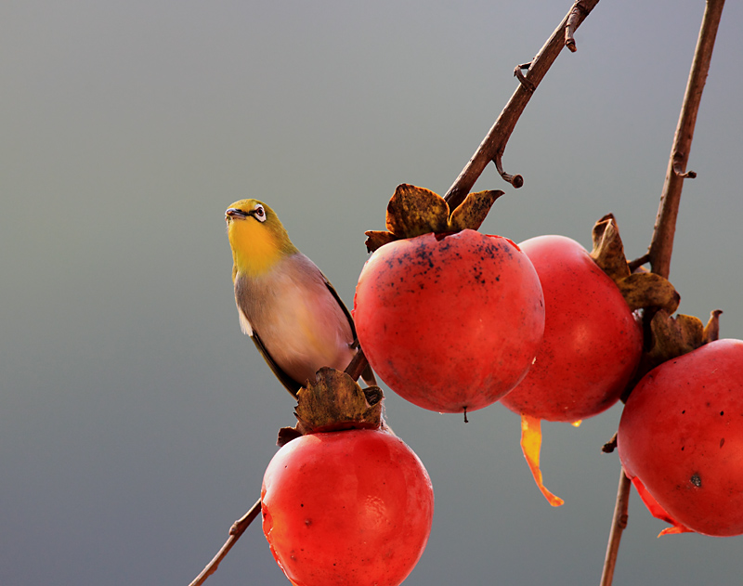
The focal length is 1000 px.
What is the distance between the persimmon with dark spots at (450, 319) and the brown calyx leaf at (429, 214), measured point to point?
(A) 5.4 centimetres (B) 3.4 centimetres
B
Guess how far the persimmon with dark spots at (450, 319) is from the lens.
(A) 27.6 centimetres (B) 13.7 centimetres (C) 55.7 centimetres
A
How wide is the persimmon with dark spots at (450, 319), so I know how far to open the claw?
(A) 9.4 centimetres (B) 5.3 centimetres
B
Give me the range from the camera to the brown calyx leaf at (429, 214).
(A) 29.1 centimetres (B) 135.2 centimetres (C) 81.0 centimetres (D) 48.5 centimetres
A
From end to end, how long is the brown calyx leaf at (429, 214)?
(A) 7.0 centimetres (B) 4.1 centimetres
B
